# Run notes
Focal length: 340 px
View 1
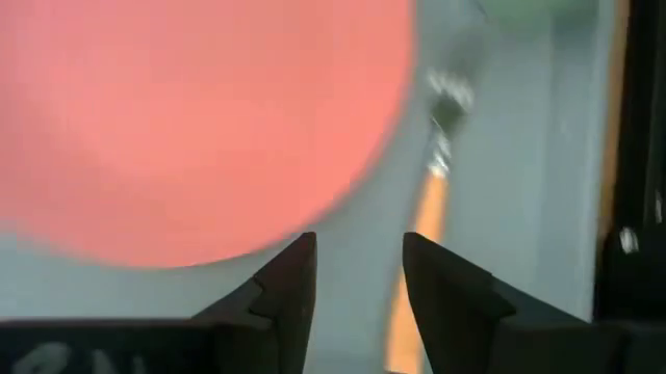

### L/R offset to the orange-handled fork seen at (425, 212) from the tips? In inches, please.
Right by 1.6 inches.

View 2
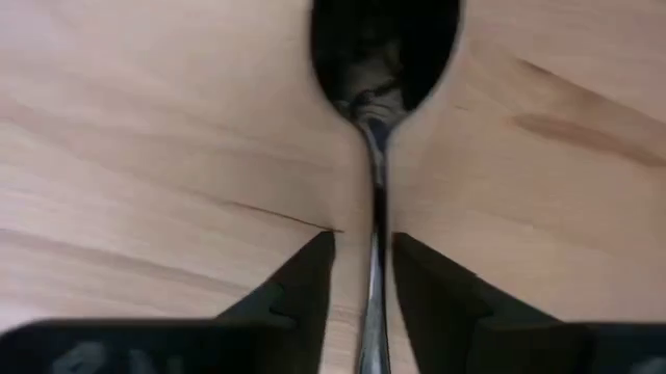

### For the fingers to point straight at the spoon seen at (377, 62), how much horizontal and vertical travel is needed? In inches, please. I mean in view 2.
Right by 0.0 inches, up by 2.2 inches.

